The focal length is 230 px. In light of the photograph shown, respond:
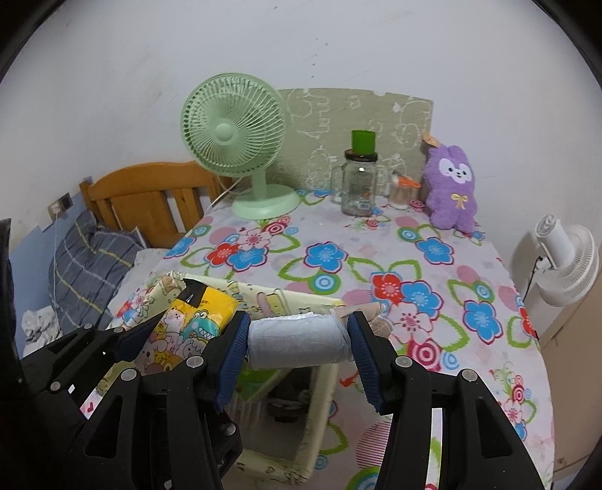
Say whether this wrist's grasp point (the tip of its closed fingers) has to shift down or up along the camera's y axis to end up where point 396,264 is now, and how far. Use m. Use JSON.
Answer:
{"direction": "up", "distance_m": 0.027}

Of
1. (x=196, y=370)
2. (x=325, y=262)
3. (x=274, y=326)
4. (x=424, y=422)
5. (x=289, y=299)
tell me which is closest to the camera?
(x=424, y=422)

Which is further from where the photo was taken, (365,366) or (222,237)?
(222,237)

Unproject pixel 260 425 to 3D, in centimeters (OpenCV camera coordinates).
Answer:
(-3.3, 14.7, 16.4)

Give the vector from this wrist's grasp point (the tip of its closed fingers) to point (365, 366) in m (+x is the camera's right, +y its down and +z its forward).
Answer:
(0.025, 0.006, -0.047)

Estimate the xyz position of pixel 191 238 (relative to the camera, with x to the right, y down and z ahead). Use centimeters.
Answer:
(-23.3, -4.3, 46.4)

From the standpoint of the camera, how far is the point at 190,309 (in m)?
0.129

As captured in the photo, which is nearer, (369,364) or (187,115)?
(369,364)

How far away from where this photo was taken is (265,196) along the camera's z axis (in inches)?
21.22

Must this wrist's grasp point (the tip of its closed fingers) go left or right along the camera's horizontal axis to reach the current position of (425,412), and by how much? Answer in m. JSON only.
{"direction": "right", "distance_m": 0.036}

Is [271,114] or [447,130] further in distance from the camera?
[447,130]

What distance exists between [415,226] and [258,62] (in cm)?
55.5

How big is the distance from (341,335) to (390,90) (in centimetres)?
56.6

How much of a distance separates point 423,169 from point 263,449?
648mm

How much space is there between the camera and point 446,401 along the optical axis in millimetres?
59

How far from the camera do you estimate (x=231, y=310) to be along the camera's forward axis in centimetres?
13.0

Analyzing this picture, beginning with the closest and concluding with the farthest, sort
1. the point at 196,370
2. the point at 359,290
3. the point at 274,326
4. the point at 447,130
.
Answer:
the point at 196,370 → the point at 274,326 → the point at 359,290 → the point at 447,130

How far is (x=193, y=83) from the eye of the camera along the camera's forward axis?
473mm

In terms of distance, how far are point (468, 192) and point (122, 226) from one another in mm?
1318

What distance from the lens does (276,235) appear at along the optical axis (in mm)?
453

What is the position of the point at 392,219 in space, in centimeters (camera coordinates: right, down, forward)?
(20.9, -8.7, 48.1)

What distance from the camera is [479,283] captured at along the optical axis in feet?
1.028

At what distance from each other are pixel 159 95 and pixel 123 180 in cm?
38.4

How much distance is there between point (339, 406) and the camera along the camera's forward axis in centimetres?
20.2

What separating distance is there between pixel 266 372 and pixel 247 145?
361mm

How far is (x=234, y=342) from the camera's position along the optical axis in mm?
90

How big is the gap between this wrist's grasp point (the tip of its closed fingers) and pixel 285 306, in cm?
7.8
